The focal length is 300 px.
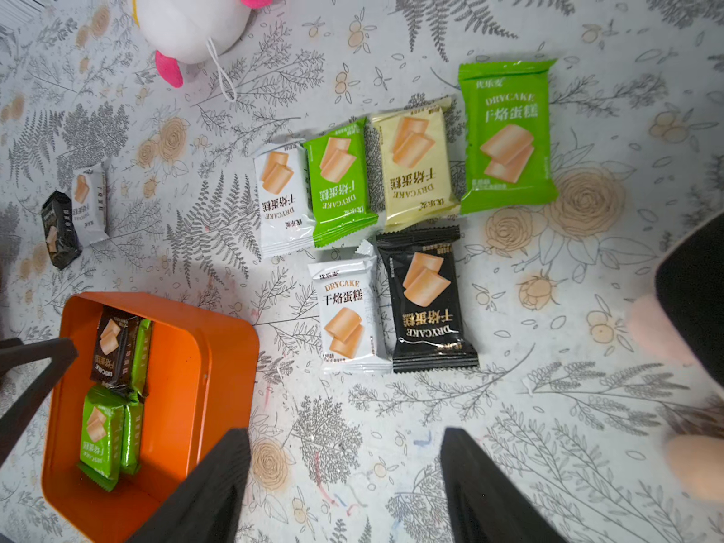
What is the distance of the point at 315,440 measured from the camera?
0.237 meters

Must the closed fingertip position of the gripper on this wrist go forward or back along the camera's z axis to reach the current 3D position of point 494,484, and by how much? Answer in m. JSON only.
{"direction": "back", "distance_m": 0.024}

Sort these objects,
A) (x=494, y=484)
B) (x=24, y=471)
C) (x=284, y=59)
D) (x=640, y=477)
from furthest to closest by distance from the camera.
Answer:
(x=24, y=471) → (x=284, y=59) → (x=640, y=477) → (x=494, y=484)

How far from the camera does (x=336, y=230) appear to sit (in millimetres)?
223

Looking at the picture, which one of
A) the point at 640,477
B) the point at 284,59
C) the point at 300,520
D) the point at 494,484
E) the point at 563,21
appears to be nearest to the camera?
the point at 494,484

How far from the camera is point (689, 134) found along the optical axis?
171 millimetres

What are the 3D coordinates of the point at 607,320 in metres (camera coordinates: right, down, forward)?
(0.137, 0.025, 0.179)

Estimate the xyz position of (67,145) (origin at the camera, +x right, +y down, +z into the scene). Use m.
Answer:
(-0.392, -0.156, 0.381)

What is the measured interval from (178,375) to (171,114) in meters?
0.253

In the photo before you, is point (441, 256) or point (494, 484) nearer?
point (494, 484)

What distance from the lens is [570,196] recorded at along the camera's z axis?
188 mm

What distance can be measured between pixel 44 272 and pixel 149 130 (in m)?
0.252

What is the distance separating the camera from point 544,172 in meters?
0.180

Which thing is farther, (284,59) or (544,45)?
(284,59)

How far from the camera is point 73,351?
8.39 inches

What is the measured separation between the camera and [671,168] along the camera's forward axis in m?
0.173

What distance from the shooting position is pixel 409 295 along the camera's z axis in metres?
0.199

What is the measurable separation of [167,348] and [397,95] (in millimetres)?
302

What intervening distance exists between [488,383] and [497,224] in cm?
9.4

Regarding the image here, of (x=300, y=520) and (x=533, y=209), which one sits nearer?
(x=533, y=209)

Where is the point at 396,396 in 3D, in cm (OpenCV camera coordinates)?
(2.3, 8.2, 21.7)

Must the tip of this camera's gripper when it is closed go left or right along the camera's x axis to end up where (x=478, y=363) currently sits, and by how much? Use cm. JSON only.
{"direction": "right", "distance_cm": 7.5}

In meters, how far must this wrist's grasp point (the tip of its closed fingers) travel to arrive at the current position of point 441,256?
0.127

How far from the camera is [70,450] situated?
28.2 centimetres

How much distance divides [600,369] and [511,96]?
155mm

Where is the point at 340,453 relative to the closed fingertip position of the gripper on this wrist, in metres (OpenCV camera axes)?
(-0.012, 0.078, 0.134)

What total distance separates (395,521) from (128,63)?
1.673 ft
